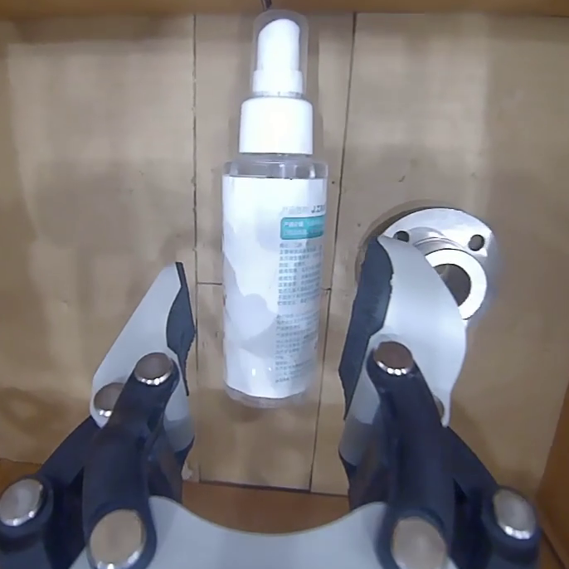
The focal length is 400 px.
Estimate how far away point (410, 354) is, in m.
0.08
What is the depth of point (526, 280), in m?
0.17
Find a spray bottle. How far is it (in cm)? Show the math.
Pixel: (275, 187)
Edge pixels: (222, 209), (325, 209)
Size in the image = 325 - 222 = 103 px
Actual size ≈ 3.6 cm
Depth = focal length * actual size / size in the image = 400 * 3.6 / 103 = 14.0 cm
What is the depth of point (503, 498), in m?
0.07
